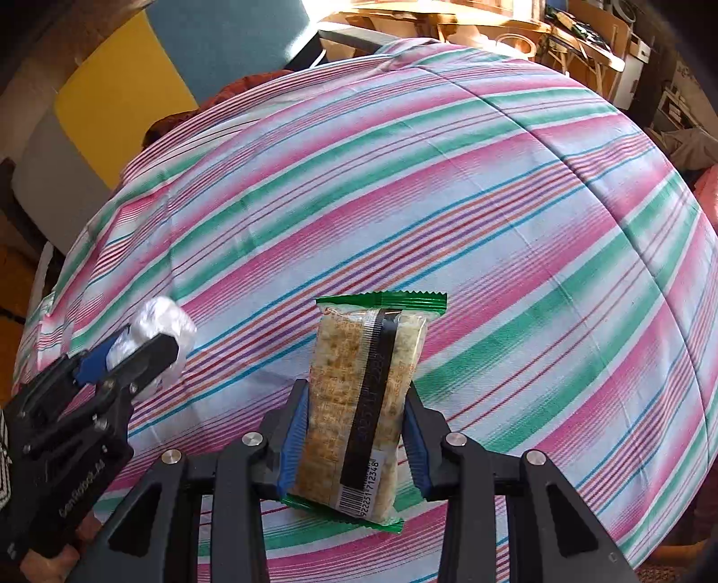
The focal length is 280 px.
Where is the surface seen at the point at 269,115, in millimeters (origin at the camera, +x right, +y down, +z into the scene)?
(-102, -242, 261)

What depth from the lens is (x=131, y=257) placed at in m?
0.232

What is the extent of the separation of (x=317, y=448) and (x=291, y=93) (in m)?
0.401

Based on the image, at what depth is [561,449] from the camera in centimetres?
10.2

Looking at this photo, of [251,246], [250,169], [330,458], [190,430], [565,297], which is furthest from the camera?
[250,169]

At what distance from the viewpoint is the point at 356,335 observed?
11.1cm

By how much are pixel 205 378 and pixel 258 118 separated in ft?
0.990

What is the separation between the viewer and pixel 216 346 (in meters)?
0.170

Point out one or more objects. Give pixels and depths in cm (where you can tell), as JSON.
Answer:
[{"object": "plastic bag", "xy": [157, 330]}, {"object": "striped tablecloth", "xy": [449, 202], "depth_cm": 16.9}, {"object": "cracker packet", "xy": [359, 404], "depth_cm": 10.2}]

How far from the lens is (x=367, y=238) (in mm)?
172

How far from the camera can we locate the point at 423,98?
0.217m

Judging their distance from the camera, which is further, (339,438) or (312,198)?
(312,198)

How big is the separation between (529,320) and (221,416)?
0.635ft

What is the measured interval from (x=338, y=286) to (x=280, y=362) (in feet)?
0.186

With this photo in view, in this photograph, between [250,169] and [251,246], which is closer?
[251,246]

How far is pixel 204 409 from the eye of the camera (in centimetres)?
15.6

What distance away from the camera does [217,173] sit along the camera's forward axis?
23.8 cm

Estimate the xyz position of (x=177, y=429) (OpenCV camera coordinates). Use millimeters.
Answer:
(-125, 83, 155)
